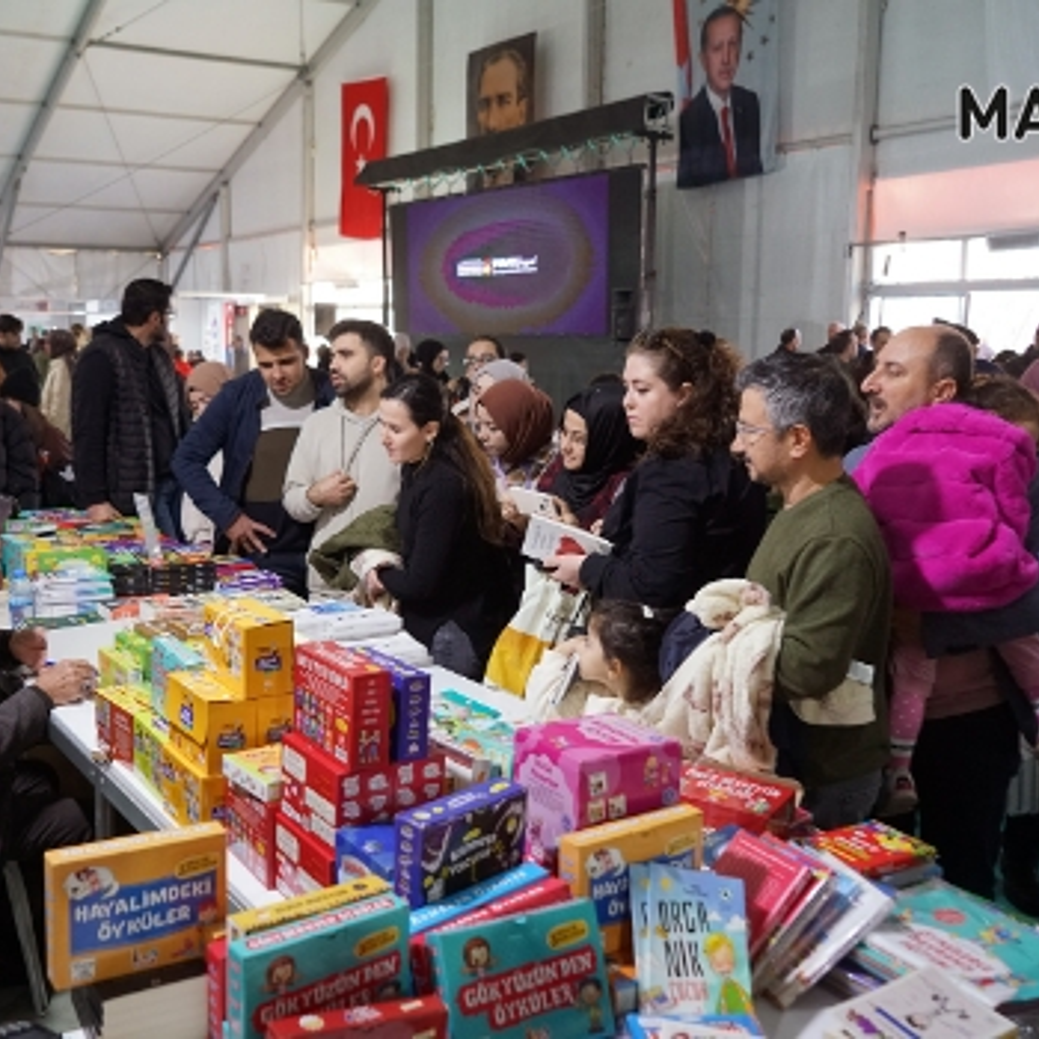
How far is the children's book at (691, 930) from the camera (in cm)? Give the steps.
Endpoints: (690, 868), (690, 1017)
True size ≈ 20.8 cm
Size in the image = 1017 − 868 = 149 px
Focal length ≈ 1150 px
Depth = focal length × true size ÷ size in the image = 1150 × 20.8 ÷ 149 = 160.5 cm
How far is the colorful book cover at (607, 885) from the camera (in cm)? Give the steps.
Endpoints: (630, 816), (630, 960)
True size ≈ 20.5 cm
Size in the image = 960 − 816 = 144 px
Depth = focal length × true size ÷ size in the image = 1150 × 20.5 ÷ 144 = 163.7 cm
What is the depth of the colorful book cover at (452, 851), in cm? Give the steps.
Endpoints: (395, 865), (526, 816)
True size ≈ 20.2 cm
Size in the image = √((526 − 395)² + (865 − 816)²) = 140 px
Depth = focal length × true size ÷ size in the image = 1150 × 20.2 ÷ 140 = 165.9 cm
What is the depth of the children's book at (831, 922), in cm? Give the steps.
Endpoints: (824, 852), (786, 1008)
True size ≈ 23.7 cm
Size in the image = √((824 − 786)² + (1008 − 852)²) = 161 px
Depth = focal length × true size ÷ size in the image = 1150 × 23.7 ÷ 161 = 169.3 cm
